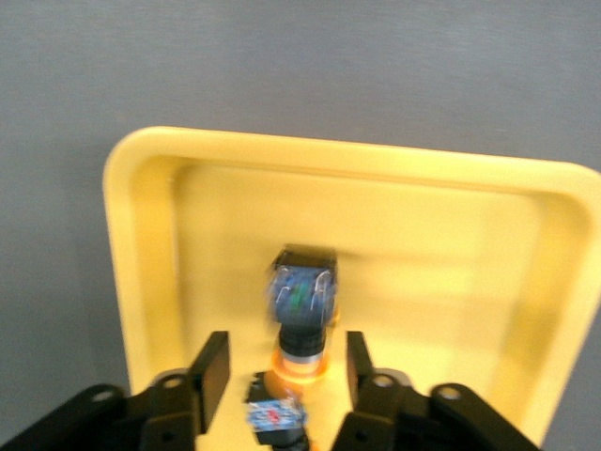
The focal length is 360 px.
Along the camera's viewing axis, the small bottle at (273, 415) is 0.240 metres out.
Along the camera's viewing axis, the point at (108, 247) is 0.249 metres out.
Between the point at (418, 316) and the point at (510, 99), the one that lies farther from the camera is the point at (418, 316).
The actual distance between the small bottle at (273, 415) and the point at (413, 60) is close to 0.231 metres.
